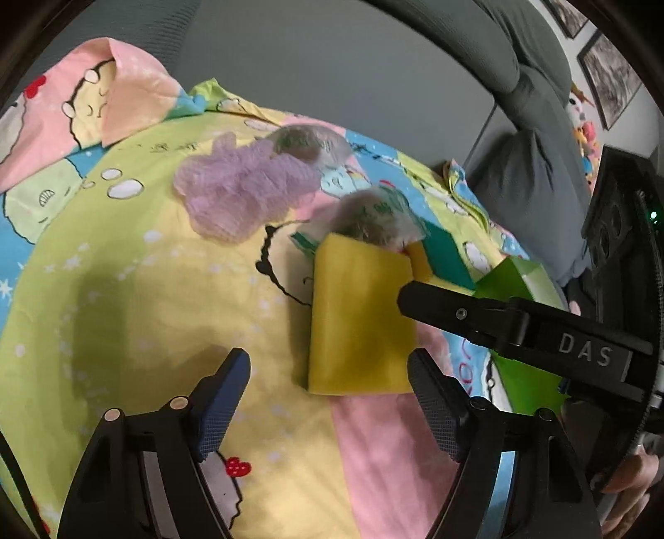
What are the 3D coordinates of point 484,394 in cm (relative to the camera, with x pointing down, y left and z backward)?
(10.6, -14.9, -19.6)

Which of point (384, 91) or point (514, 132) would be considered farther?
point (514, 132)

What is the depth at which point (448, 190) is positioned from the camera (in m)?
0.504

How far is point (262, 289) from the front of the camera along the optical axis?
0.168m

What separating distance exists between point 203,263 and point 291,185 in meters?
0.083

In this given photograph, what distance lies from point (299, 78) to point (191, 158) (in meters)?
0.348

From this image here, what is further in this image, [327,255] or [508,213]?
[508,213]

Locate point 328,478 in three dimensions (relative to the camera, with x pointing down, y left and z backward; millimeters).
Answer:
(108, 0, -112)

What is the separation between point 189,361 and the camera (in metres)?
0.120

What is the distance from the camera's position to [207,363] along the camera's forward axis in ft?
0.407

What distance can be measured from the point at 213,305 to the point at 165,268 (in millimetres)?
44

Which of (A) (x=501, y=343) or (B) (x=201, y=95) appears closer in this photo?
(A) (x=501, y=343)

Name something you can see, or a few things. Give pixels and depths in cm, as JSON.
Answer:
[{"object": "yellow sponge", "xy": [359, 319], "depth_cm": 13.9}]

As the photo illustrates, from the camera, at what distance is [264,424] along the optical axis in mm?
118

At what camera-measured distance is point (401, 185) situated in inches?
15.49

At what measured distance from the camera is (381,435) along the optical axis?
13.9 centimetres

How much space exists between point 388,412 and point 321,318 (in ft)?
0.269

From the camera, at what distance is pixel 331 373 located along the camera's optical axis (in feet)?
0.407
